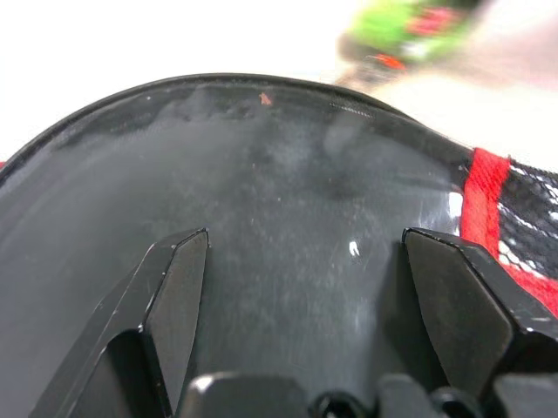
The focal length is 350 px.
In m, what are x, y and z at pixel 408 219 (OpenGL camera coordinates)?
(0.042, -0.003, -0.112)

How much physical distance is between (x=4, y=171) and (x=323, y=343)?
0.438 feet

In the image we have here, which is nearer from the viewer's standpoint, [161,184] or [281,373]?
[281,373]

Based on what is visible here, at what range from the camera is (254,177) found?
0.419 feet

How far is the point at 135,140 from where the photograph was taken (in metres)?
0.14

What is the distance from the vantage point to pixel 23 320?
0.10 metres

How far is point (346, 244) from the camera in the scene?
10.9 centimetres

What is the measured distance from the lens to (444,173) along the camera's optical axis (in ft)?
0.40

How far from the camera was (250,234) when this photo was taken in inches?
4.44

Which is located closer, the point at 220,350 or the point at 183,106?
the point at 220,350

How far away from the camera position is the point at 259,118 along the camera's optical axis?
0.14 m

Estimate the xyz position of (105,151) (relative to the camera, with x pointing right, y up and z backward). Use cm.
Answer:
(-7.1, 2.5, -14.0)

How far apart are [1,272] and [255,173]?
0.09 m

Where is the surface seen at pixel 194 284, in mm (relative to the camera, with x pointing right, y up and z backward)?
(-23, -20, -93)

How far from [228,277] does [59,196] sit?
0.08 meters

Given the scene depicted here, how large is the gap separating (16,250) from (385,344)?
12.2cm

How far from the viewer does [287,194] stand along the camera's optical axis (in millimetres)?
122

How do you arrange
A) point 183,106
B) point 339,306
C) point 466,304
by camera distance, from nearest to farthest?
1. point 466,304
2. point 339,306
3. point 183,106

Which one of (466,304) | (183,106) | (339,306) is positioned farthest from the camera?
(183,106)

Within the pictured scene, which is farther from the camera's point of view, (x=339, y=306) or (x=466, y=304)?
(x=339, y=306)

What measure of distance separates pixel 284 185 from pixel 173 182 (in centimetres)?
4.2

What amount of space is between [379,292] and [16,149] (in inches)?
6.97

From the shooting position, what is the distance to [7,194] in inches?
5.00
